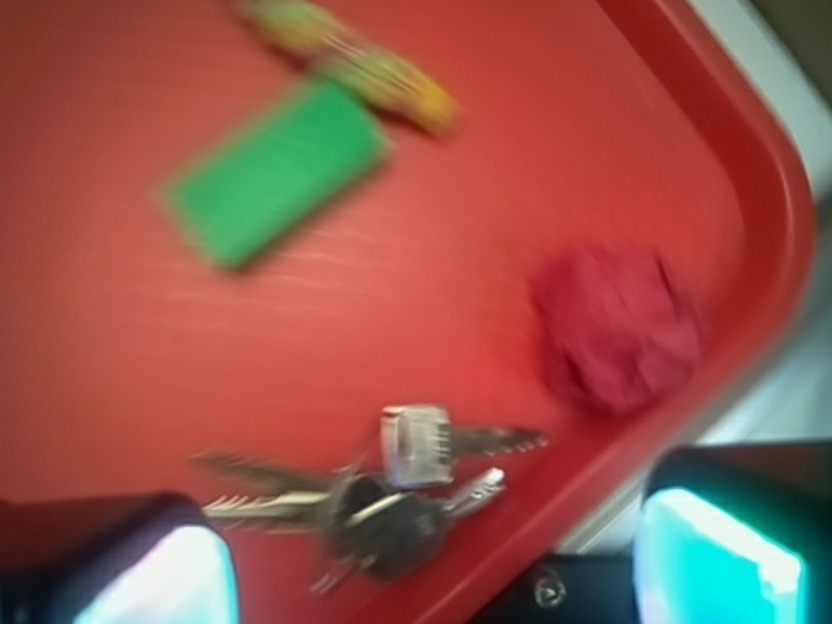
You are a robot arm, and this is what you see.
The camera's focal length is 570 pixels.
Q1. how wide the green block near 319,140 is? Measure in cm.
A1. ~3.2 centimeters

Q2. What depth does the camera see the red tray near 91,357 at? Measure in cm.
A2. ~16.9 centimeters

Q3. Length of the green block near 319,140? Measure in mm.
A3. ~67 millimeters

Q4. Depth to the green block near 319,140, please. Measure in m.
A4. ~0.173 meters

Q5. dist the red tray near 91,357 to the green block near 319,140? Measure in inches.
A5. ~3.8 inches

